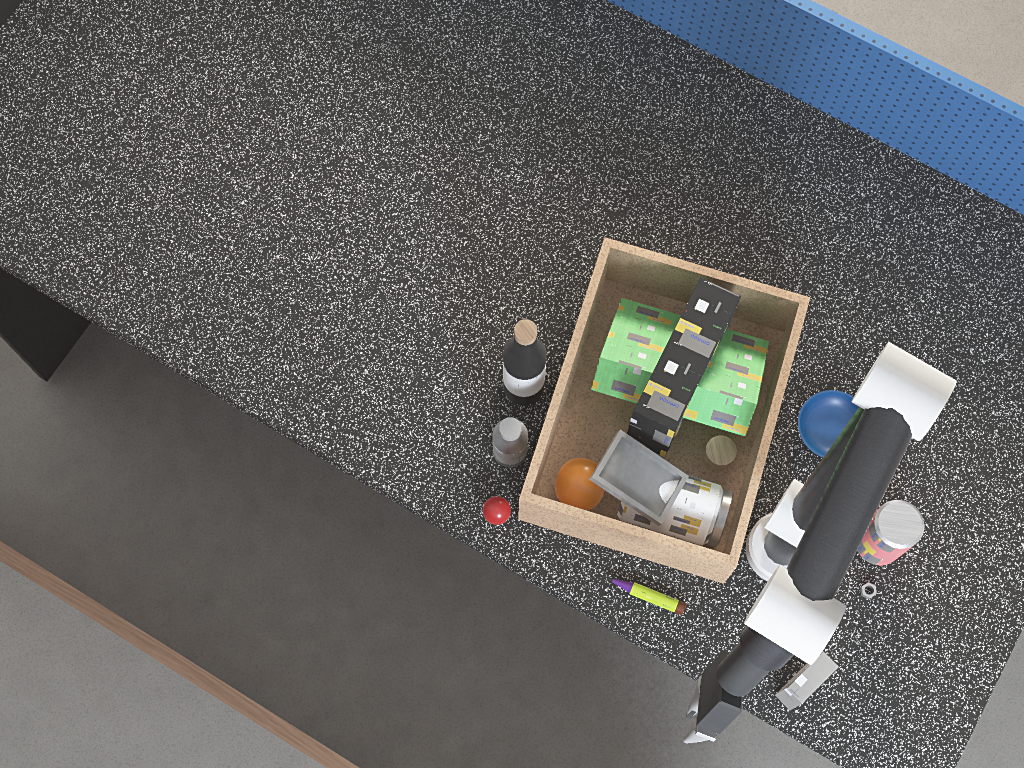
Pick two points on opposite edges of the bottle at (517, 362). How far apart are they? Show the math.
Actual size ≈ 5.7 cm
Endpoints: (503, 362), (545, 362)
Apparent size = 545 - 503 = 42 px
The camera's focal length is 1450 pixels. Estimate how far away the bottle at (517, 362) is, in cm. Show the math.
Distance from the camera = focal length × actual size / apparent size = 1450 × 5.7 / 42 = 196.8 cm
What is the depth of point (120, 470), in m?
3.010
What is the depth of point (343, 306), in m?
2.148
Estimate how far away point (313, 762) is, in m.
2.826
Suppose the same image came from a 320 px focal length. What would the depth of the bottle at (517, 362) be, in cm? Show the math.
Distance from the camera = focal length × actual size / apparent size = 320 × 5.7 / 42 = 43.4 cm
